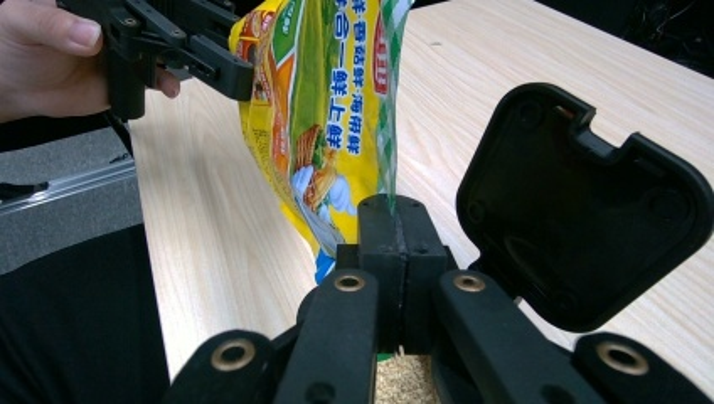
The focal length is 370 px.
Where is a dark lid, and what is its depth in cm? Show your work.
Position in the image: (586, 214)
Opposite edges: (473, 157), (669, 272)
Size in pixels = sqrt((669 - 473)**2 + (272 - 157)**2) = 227 px
True size ~ 7.4 cm
Distance from the camera = focal length * true size / size in pixels = 370 * 7.4 / 227 = 12.1 cm
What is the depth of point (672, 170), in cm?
9.5
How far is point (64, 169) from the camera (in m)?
1.25
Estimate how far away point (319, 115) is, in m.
0.12
